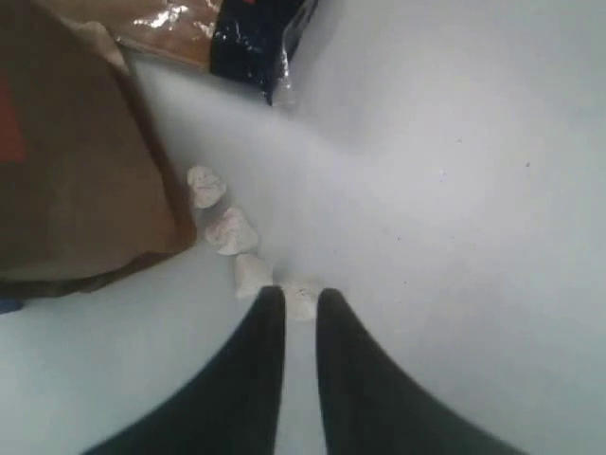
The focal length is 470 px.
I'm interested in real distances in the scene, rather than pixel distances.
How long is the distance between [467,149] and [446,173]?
1.5cm

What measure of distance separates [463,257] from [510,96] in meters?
0.081

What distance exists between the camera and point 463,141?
22.2 centimetres

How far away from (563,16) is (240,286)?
0.203 metres

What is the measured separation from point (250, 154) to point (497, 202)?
0.388ft

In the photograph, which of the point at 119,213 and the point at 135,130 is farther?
the point at 135,130

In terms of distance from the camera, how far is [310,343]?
8.38 inches

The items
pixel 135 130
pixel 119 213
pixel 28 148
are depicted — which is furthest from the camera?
pixel 135 130

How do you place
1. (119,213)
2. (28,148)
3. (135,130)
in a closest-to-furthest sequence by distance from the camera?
(28,148) < (119,213) < (135,130)

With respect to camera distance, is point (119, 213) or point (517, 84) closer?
point (119, 213)

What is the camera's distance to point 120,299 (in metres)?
0.221

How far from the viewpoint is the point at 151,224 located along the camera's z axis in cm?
18.1

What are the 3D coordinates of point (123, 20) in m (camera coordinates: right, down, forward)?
(-0.084, -0.088, 0.222)

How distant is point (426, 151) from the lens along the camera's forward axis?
222 millimetres

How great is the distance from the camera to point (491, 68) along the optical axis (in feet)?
0.744

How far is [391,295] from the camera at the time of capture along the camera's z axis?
0.705 ft

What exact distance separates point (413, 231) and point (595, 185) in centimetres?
8.6

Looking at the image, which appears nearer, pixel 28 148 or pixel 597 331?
pixel 28 148

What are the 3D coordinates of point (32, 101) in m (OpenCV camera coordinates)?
(-0.077, -0.030, 0.135)

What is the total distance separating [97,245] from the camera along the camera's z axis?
5.80 inches

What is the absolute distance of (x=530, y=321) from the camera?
0.692 ft

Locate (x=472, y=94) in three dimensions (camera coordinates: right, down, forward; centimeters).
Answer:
(8.1, -5.4, 22.5)

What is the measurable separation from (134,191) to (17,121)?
4.8 centimetres
